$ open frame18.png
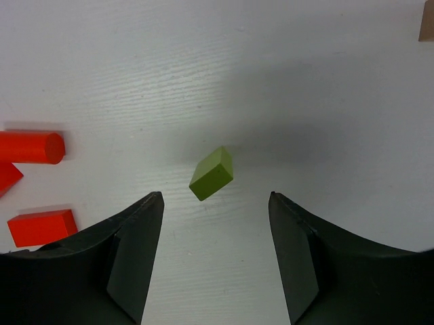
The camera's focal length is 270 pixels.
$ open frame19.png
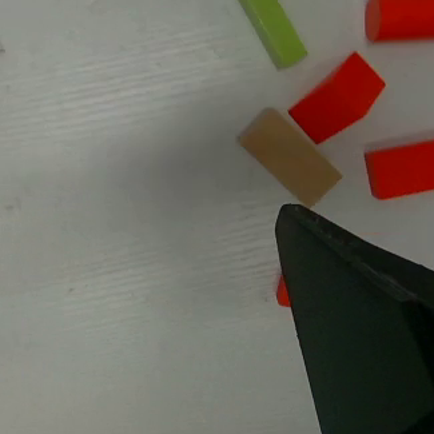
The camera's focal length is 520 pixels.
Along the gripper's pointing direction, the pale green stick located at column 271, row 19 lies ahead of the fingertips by 132 mm.
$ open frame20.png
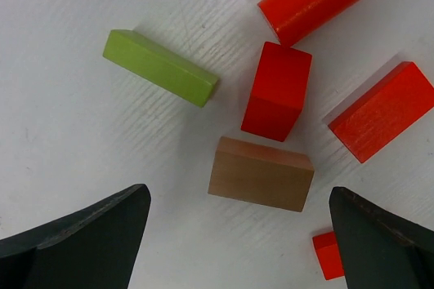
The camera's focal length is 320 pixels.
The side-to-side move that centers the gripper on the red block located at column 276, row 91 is 17 mm to the right.
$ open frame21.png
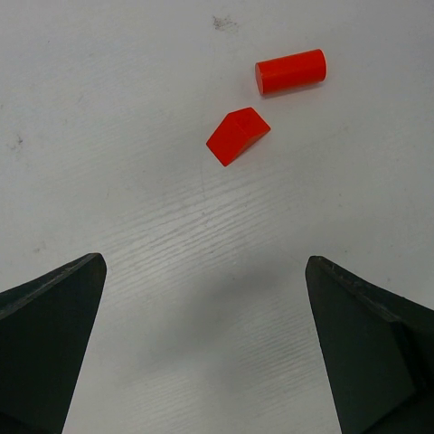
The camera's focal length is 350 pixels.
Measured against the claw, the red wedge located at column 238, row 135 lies right.
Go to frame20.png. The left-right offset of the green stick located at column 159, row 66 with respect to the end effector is 35 mm to the left.
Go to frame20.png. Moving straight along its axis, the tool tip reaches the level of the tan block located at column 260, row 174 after 11 mm.
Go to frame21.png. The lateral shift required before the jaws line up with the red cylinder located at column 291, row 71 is 60 mm to the right.
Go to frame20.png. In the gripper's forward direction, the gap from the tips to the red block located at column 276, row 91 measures 36 mm.
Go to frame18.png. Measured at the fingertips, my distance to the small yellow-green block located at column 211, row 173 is 17 mm.
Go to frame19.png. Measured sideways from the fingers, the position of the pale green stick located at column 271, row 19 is 67 mm to the right.
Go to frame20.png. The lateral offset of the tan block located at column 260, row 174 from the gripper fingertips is 10 mm to the right.
